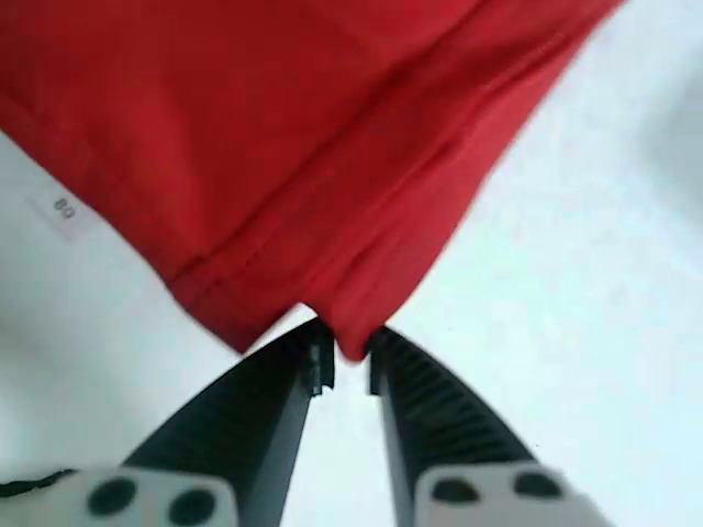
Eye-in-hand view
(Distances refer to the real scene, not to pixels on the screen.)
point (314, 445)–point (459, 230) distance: 9.8 cm
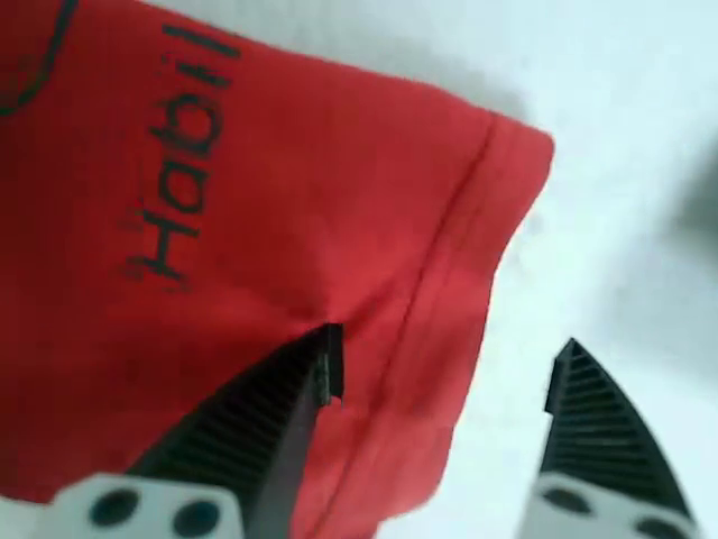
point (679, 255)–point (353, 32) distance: 11.0 cm
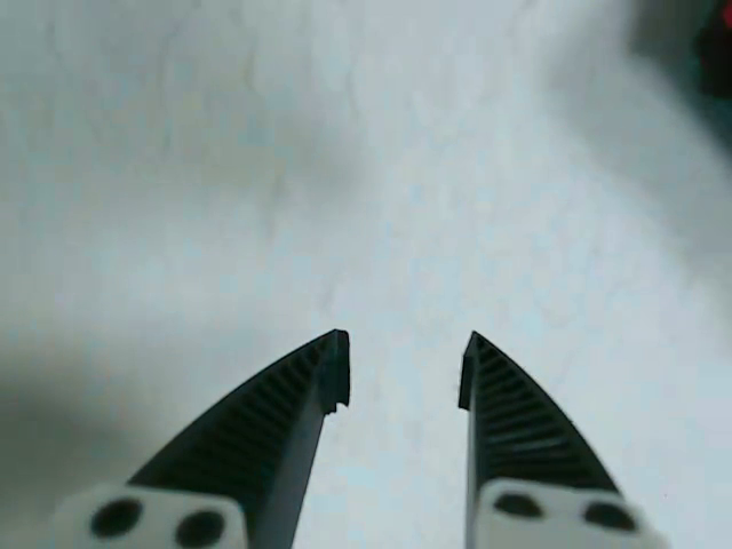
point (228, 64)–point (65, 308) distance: 9.6 cm
